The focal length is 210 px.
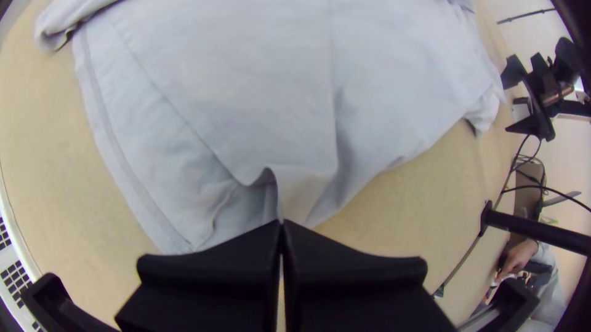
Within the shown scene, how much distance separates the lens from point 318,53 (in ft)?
0.486

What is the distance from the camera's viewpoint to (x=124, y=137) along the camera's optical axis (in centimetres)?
12.3

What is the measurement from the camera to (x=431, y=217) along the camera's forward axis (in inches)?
7.48

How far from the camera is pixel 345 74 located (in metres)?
0.153

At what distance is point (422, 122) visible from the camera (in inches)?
6.31

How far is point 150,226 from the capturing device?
0.430ft

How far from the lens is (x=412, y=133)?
15.6cm

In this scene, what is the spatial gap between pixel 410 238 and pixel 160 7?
0.323 meters

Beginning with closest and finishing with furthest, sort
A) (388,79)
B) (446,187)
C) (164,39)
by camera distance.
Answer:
1. (164,39)
2. (388,79)
3. (446,187)

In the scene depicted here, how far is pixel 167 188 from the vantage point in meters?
0.133

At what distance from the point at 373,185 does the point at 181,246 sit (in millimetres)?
161

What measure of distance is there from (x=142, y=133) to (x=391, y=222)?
0.220 metres

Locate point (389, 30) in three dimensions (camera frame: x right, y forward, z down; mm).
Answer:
(112, 162, -144)

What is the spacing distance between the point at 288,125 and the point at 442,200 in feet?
0.655

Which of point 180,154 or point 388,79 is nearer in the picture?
point 180,154

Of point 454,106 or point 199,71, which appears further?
point 454,106

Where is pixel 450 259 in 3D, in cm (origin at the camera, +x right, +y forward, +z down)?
(24.8, 21.3, 13.1)

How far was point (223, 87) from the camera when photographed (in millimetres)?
136

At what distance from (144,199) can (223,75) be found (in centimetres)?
10.5

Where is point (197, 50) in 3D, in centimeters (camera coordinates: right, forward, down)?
(-6.1, 12.9, -8.8)

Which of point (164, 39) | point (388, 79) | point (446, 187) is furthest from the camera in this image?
point (446, 187)

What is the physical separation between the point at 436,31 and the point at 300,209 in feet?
0.947

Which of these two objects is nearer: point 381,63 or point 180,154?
point 180,154
